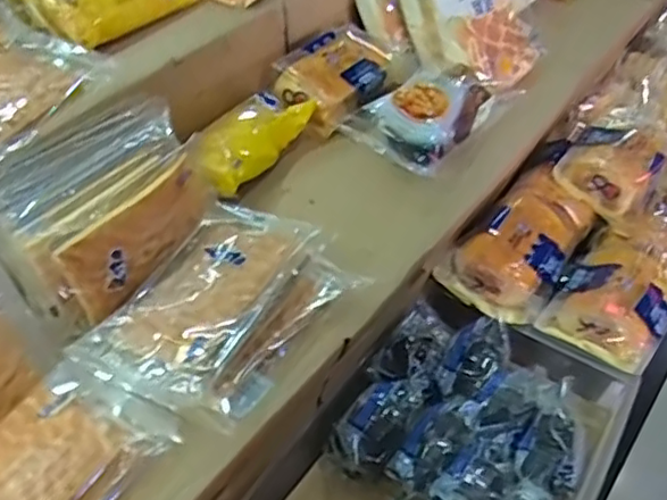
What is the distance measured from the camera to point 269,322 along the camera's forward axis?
46.6 centimetres

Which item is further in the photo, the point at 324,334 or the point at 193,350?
the point at 324,334

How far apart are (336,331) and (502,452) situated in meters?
0.194

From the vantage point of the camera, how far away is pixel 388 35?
73.0 cm

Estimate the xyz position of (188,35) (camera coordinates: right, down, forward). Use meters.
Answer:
(-0.123, -0.181, 0.597)

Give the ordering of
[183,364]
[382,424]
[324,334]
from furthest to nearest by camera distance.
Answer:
1. [382,424]
2. [324,334]
3. [183,364]

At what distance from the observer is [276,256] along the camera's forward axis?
0.489m

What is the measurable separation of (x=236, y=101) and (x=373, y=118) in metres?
0.129

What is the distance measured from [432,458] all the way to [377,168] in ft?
0.794

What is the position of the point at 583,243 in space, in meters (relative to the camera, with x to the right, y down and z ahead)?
(0.255, -0.006, 0.723)

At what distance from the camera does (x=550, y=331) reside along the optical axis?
62.3 centimetres

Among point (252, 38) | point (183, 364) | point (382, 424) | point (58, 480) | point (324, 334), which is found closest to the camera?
point (58, 480)

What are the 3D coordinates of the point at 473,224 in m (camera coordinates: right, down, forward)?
(0.133, -0.024, 0.672)

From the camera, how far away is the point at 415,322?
62.5 centimetres

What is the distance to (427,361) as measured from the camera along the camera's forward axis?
2.019 feet

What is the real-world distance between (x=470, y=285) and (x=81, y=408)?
0.361 metres

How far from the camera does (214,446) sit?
41.7 cm

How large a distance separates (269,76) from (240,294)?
27.4cm

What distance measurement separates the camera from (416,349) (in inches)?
24.28

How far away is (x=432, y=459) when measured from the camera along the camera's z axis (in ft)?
1.854

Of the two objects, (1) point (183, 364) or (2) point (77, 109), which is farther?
(2) point (77, 109)

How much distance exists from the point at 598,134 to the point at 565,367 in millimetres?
256

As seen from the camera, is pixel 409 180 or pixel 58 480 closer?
pixel 58 480
